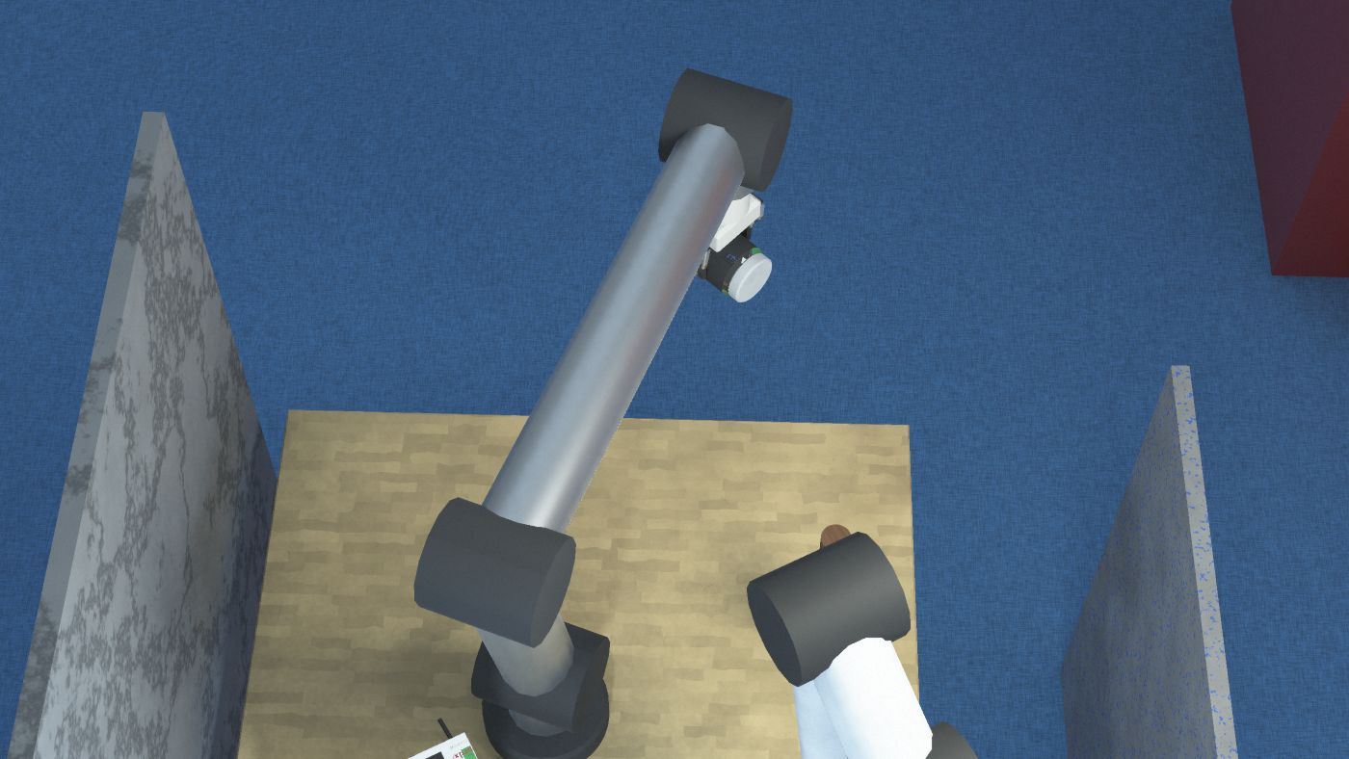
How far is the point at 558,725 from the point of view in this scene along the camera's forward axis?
2.093 metres

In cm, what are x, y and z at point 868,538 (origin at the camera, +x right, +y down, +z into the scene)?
(16.2, 13.3, 177.4)

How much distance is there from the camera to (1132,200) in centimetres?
340.5

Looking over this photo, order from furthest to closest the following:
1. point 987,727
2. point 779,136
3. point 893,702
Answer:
1. point 987,727
2. point 779,136
3. point 893,702

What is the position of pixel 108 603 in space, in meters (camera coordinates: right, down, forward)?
(-0.492, 0.195, 1.849)

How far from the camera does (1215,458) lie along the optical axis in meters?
3.145

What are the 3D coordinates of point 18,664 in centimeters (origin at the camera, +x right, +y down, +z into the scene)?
(-91.2, 39.6, 296.0)

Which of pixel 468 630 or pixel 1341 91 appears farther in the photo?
pixel 1341 91

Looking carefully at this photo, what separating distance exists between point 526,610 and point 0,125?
2063 mm

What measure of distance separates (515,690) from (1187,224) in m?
1.717

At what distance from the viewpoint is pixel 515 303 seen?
129.65 inches

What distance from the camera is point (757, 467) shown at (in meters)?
2.378

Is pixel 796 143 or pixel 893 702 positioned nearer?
pixel 893 702

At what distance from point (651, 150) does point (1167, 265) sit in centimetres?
84.1

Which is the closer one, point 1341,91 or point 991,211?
point 1341,91

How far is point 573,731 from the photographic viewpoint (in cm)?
209.5

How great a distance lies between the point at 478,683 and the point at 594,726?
150mm

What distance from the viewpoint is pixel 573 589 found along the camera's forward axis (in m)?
2.295

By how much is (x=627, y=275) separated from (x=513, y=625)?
37.2 cm

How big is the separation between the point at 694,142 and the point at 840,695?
1.992 feet

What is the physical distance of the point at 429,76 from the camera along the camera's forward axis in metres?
3.542

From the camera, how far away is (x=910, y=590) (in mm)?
2295

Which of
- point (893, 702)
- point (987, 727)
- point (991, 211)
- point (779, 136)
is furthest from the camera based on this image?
point (991, 211)
